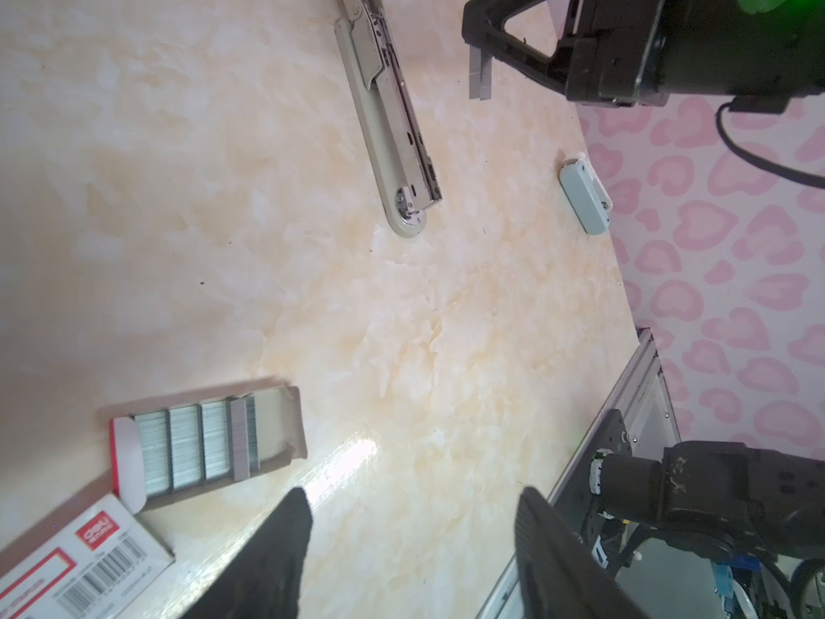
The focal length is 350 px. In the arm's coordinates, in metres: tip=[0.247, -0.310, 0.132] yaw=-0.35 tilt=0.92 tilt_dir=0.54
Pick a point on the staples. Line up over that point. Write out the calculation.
Staples: pixel (186, 445)
Spot straight below the gripper: (260, 449)
Gap right in the picture ~ -0.035 m
Gap up in the picture ~ 0.005 m
Picture right, in the arm's axes = (cos(yaw), sin(yaw)) = (cos(-0.35), sin(-0.35)) = (0.939, -0.343)
Picture up, in the arm's axes = (-sin(yaw), cos(yaw)) = (0.343, 0.939)
Move = gap right * picture right + gap up * picture up = -0.035 * (0.939, -0.343) + 0.005 * (0.343, 0.939) = (-0.031, 0.017) m
New position = tip + move = (0.247, -0.310) + (-0.031, 0.017) = (0.216, -0.293) m
Length of the move = sqrt((-0.031)**2 + 0.017**2) = 0.035 m
Lined up already (within 0.02 m)? 0.035 >= 0.02, so no
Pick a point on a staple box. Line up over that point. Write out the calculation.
Staple box: pixel (64, 556)
Spot straight below the gripper: (260, 449)
Gap right in the picture ~ -0.072 m
Gap up in the picture ~ -0.027 m
Picture right, in the arm's axes = (cos(yaw), sin(yaw)) = (cos(-0.35), sin(-0.35)) = (0.939, -0.343)
Picture up, in the arm's axes = (-sin(yaw), cos(yaw)) = (0.343, 0.939)
Move = gap right * picture right + gap up * picture up = -0.072 * (0.939, -0.343) + (-0.027) * (0.343, 0.939) = (-0.077, -0.001) m
New position = tip + move = (0.247, -0.310) + (-0.077, -0.001) = (0.170, -0.311) m
Length of the move = sqrt((-0.077)**2 + (-0.001)**2) = 0.077 m
Lined up already (within 0.02 m)? 0.077 >= 0.02, so no
